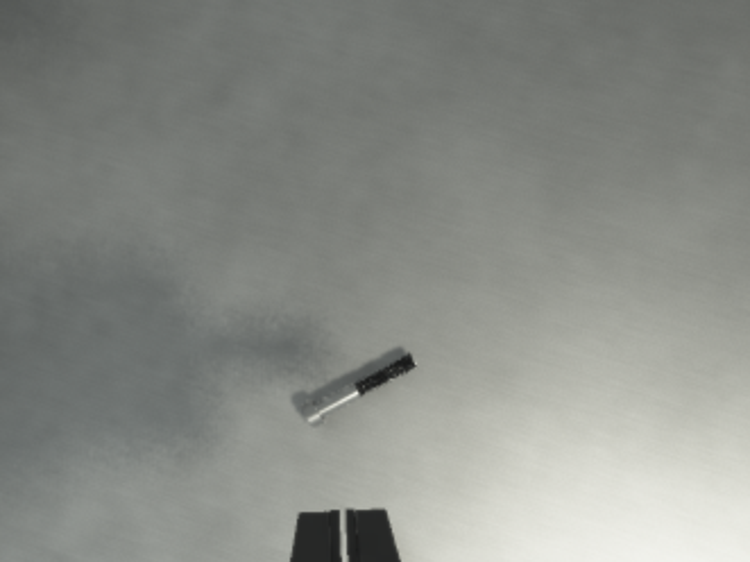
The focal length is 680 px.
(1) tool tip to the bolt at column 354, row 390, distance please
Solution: Approx. 8.7 centimeters
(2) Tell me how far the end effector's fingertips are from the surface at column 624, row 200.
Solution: Approx. 15.4 centimeters
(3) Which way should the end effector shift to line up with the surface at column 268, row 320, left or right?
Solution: Left
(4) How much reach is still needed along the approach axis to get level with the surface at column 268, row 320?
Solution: Approx. 10.6 centimeters
